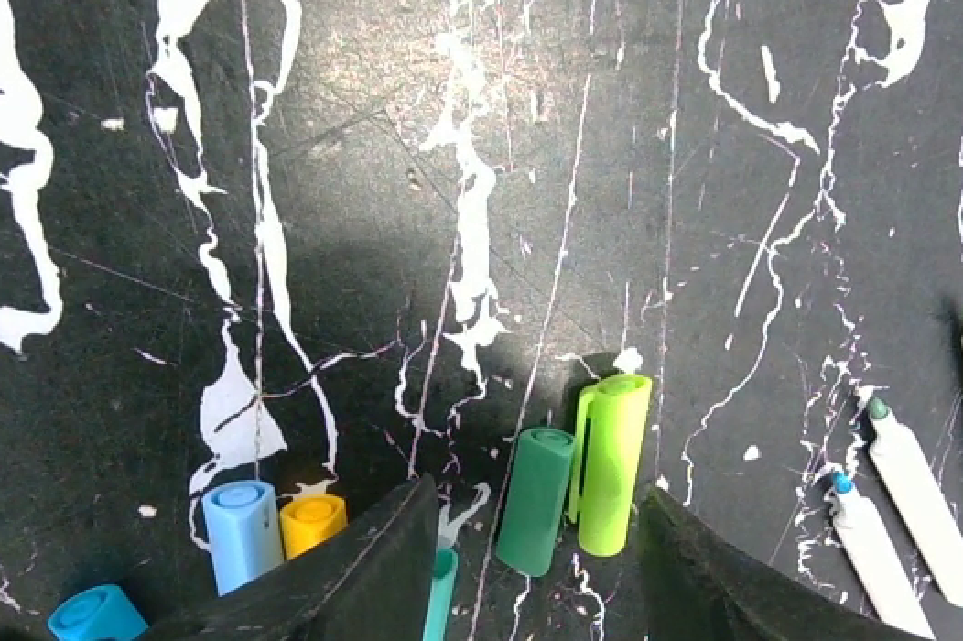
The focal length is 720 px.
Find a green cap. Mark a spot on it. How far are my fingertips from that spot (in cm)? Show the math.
Where the fingertips would meet: at (533, 495), depth ≈ 14.9 cm
Green cap: at (528, 535), depth ≈ 15.5 cm
Forward = object depth - fingertip depth = 15.5 - 14.9 = 0.6 cm
Right of the fingertips ≈ -0.1 cm
Down from the fingertips ≈ 0.9 cm
Distance = √(forward² + right² + down²) = √(0.6² + (-0.1)² + 0.9²) = 1.1 cm
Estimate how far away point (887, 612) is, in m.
0.23
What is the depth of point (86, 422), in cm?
11.9
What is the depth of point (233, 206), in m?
0.12
